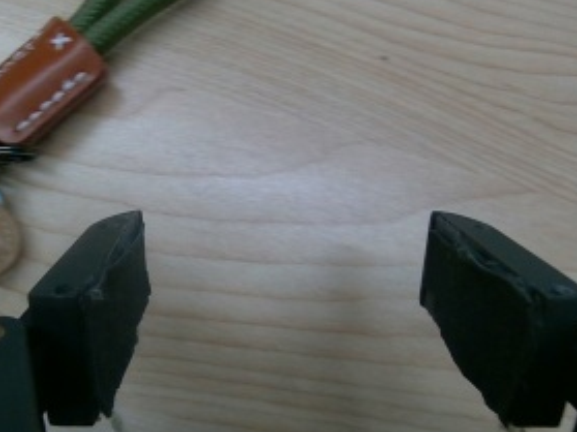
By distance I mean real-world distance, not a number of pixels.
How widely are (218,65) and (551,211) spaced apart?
0.351 feet

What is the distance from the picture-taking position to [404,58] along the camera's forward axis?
13.8 centimetres

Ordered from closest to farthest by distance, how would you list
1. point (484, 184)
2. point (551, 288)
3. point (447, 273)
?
point (551, 288), point (447, 273), point (484, 184)

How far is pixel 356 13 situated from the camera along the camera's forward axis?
0.451 feet

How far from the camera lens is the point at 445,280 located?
9.2 cm

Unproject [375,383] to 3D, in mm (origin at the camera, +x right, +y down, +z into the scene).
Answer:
(23, 45, 123)

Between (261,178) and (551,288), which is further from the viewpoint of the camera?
(261,178)

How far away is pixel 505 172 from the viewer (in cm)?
13.9

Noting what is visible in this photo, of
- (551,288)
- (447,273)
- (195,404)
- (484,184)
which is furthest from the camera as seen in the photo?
(484,184)

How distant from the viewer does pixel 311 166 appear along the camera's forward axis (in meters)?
0.13

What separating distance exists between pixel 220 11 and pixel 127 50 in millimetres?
29

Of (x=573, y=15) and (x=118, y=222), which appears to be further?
(x=573, y=15)

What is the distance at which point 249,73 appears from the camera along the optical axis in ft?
0.42

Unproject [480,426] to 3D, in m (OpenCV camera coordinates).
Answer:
(0.052, 0.057, 0.127)

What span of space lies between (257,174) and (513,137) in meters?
0.08

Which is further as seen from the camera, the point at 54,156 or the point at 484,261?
the point at 54,156

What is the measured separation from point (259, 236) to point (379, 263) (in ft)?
0.11

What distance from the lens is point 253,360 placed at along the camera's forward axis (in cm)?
11.8

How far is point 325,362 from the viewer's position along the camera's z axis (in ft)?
0.40

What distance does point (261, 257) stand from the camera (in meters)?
0.12

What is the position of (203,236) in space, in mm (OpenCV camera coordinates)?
(-23, 6, 120)

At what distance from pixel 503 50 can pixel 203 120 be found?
3.76 inches

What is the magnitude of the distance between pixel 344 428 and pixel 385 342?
0.083ft
